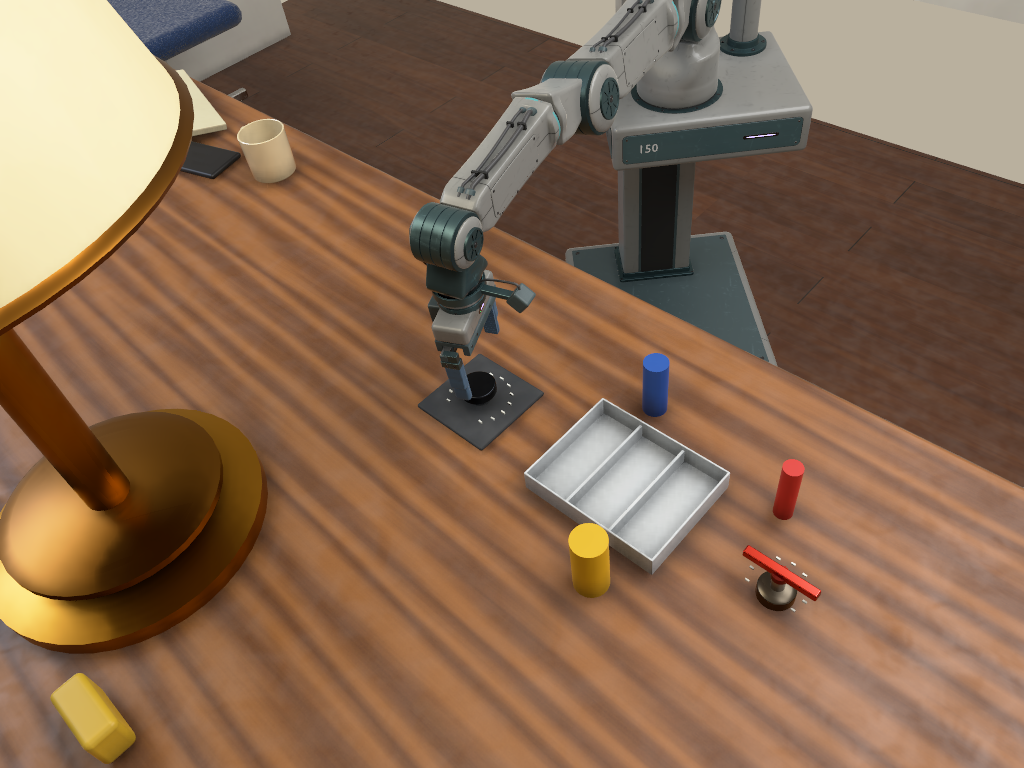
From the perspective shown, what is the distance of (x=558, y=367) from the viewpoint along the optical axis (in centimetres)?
121.0

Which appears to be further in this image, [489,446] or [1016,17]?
[1016,17]

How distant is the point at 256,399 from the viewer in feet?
4.040

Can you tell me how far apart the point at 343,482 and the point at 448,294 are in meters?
0.300

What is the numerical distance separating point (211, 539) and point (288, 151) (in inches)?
33.90

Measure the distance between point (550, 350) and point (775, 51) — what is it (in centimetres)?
80.8

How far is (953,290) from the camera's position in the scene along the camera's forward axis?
2.268 metres

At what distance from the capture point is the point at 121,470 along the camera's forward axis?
104.5 cm

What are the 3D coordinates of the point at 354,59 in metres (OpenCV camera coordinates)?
(-0.678, -1.397, 3.573)

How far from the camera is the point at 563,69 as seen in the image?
114.3cm

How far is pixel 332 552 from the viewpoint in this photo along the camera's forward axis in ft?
3.409

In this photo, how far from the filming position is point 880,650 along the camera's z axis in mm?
884

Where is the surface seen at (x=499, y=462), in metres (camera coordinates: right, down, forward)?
(-0.017, 0.105, 1.106)

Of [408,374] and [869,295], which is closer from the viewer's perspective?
[408,374]

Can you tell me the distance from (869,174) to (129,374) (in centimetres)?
230.1

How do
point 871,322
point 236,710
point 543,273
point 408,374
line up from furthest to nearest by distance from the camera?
point 871,322
point 543,273
point 408,374
point 236,710

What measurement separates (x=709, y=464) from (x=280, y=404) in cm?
61.9

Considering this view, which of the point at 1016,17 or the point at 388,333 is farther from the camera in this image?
the point at 1016,17

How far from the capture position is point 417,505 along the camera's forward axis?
42.25 inches

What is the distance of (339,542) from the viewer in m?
1.048

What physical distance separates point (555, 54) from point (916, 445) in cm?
277.9

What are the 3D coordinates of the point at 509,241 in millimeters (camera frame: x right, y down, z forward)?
(-4, -244, 1420)

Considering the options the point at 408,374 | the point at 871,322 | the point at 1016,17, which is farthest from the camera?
the point at 1016,17
